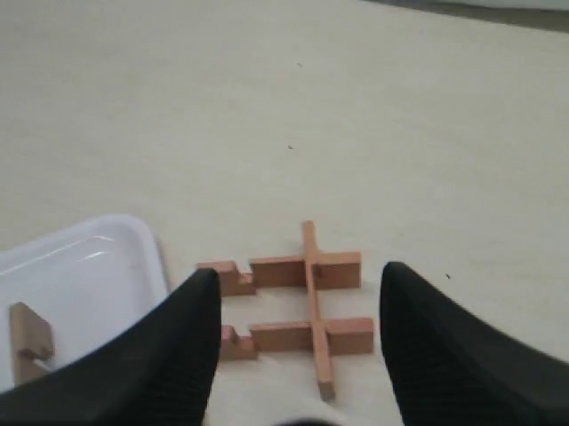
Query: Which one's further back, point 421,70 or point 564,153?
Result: point 421,70
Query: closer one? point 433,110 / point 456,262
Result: point 456,262
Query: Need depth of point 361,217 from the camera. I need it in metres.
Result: about 0.236 meters
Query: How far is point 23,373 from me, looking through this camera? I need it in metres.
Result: about 0.180 meters
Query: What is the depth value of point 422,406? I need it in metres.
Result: about 0.090 meters
